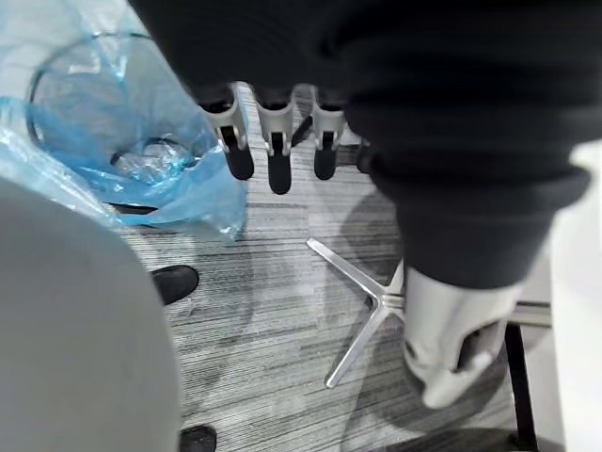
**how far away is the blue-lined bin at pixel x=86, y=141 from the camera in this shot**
Roughly 41.0 cm.

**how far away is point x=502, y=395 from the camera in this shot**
Roughly 86.4 cm.

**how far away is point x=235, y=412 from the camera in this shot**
Roughly 56.9 cm.

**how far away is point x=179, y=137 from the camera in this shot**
Roughly 54.6 cm.

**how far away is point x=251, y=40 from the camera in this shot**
Roughly 6.1 cm.

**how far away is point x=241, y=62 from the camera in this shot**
Roughly 6.9 cm.

